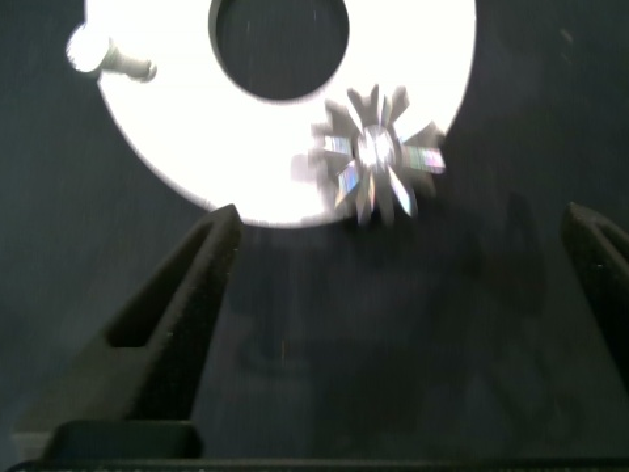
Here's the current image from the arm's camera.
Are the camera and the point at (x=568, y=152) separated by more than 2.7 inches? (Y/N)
Y
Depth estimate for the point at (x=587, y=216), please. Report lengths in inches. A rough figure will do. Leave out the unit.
4
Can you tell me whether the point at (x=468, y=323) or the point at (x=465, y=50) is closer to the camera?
point at (x=465, y=50)
